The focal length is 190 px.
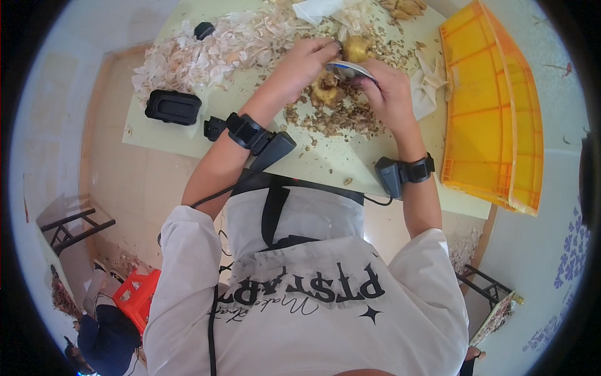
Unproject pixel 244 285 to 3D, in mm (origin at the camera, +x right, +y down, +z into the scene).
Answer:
(-88, 159, 254)

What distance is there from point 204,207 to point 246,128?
135 millimetres

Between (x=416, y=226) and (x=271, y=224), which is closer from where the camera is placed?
(x=416, y=226)

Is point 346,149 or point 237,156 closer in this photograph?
point 237,156

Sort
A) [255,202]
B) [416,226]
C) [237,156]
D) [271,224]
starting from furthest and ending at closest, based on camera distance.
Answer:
[255,202], [271,224], [416,226], [237,156]

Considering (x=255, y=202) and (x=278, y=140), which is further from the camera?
(x=255, y=202)

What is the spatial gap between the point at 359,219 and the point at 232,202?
0.32 meters

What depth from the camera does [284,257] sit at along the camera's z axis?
36.0 cm

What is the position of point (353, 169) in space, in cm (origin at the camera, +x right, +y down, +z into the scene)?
(8.7, -2.0, 31.5)

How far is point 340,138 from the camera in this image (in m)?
0.31

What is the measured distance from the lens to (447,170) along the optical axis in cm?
32.1

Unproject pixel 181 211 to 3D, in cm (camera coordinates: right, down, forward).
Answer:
(-17.9, 4.5, 24.2)

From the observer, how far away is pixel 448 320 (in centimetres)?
13.3

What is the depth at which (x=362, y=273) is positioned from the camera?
0.28 meters

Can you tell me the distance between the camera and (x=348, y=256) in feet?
1.08

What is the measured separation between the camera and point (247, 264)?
37.4 centimetres

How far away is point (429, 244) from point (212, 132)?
402 mm

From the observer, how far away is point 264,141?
9.96 inches

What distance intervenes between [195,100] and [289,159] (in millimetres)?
189

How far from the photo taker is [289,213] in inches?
16.69

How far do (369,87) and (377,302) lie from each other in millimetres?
282

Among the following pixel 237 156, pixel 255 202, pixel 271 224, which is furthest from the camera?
pixel 255 202

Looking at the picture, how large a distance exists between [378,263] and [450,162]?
0.26 metres
